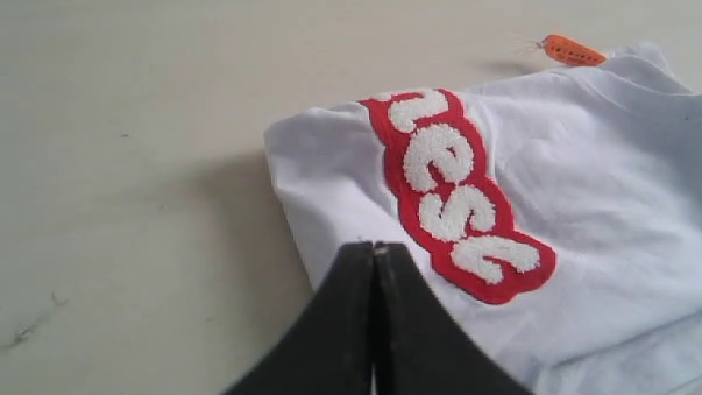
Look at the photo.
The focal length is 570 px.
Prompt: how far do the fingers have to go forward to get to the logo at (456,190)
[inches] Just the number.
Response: 8.1

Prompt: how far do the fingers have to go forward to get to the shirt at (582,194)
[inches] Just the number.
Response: 8.4

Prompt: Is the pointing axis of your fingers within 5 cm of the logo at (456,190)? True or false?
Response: False.

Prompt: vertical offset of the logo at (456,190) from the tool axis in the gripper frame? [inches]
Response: 3.2 down

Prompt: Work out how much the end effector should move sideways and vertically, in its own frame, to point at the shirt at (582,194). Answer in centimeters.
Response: 12.7 right, 8.6 down

